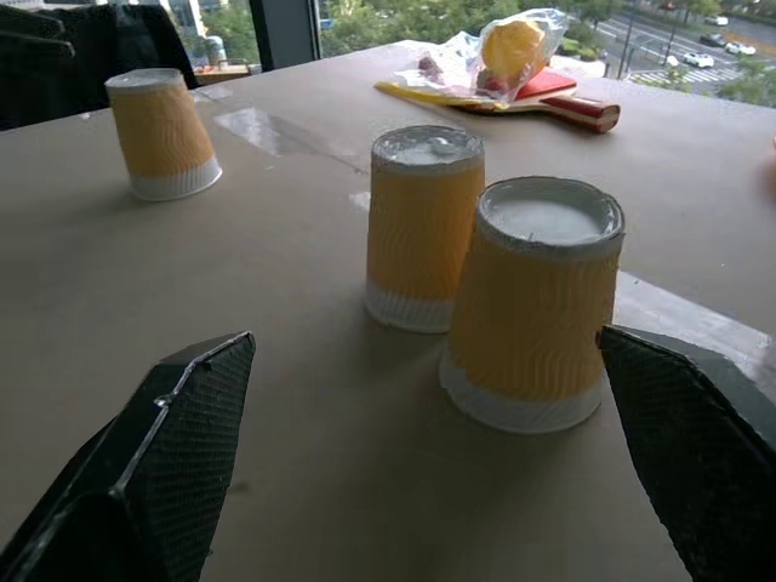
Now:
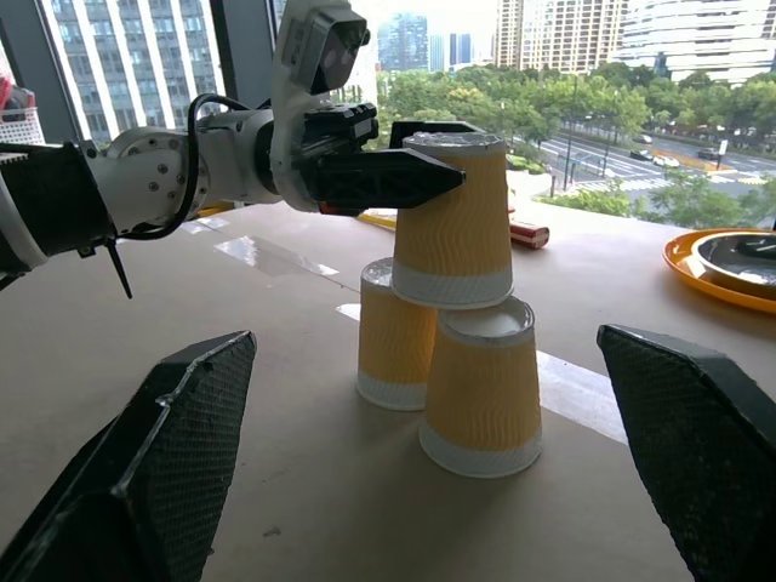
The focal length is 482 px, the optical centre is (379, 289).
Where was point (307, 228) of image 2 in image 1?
[322, 101]
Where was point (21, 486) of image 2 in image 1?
out of view
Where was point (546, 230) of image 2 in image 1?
[616, 109]
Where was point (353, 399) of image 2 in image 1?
[359, 317]
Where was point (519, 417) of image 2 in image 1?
[581, 360]
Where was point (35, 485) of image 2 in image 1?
out of view
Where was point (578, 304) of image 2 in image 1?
[654, 205]
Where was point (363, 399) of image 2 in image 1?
[370, 317]
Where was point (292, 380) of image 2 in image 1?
[286, 285]
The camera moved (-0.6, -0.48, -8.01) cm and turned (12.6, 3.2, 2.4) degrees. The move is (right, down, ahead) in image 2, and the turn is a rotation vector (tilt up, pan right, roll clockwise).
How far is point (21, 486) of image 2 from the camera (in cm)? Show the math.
Same point in image 1: out of view, so can't triangulate
Estimated depth ≈ 28.6 cm
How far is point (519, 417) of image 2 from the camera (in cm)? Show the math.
Same point in image 1: (581, 360)
Lens distortion: small
Corrected for the turn = (581, 360) rotated by (-12.6, -3.2, -2.4) degrees = (565, 462)
Disparity in x = 565 − 519 = 46 px
Pixels from centre = 565 − 379 = 186 px
Depth = (focal length × move right − pixels from centre × move ahead) / disparity = (482 × (-0.6) − 186 × (-8.01)) / 46 = (-289.2 − (-1489.86)) / 46 = 1200.66 / 46 = 26.1 cm
